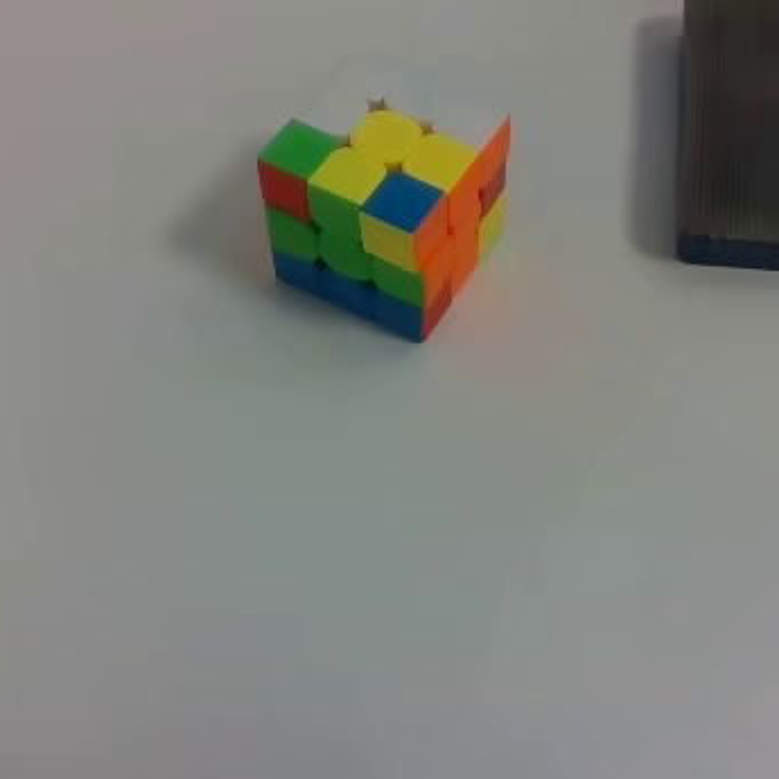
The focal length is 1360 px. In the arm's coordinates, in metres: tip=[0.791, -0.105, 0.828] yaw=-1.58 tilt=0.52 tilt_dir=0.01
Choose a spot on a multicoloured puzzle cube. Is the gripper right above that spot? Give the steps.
Multicoloured puzzle cube: at (382, 222)
Where the gripper would land: (427, 644)
Error right in the image: about -0.009 m
Error up in the image: about 0.083 m
Image right, in the arm's axes = (cos(yaw), sin(yaw)) = (cos(-1.58), sin(-1.58)) = (-0.009, -1.000)
Image up, in the arm's axes = (-sin(yaw), cos(yaw)) = (1.000, -0.009)
Move = error right * image right + error up * image up = -0.009 * (-0.009, -1.000) + 0.083 * (1.000, -0.009) = (0.083, 0.008) m
New position = tip + move = (0.791, -0.105) + (0.083, 0.008) = (0.874, -0.097) m
Distance to move = sqrt(0.083^2 + 0.008^2) = 0.083 m
Lined up (within 0.02 m)? 0.083 >= 0.02, so no
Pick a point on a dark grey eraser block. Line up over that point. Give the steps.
Dark grey eraser block: at (766, 123)
Where the gripper would land: (427, 644)
Error right in the image: about 0.080 m
Error up in the image: about 0.117 m
Image right, in the arm's axes = (cos(yaw), sin(yaw)) = (cos(-1.58), sin(-1.58)) = (-0.009, -1.000)
Image up, in the arm's axes = (-sin(yaw), cos(yaw)) = (1.000, -0.009)
Move = error right * image right + error up * image up = 0.080 * (-0.009, -1.000) + 0.117 * (1.000, -0.009) = (0.116, -0.081) m
New position = tip + move = (0.791, -0.105) + (0.116, -0.081) = (0.907, -0.186) m
Distance to move = sqrt(0.116^2 + (-0.081)^2) = 0.141 m
Lined up to begin with (within 0.02 m)? 0.141 >= 0.02, so no
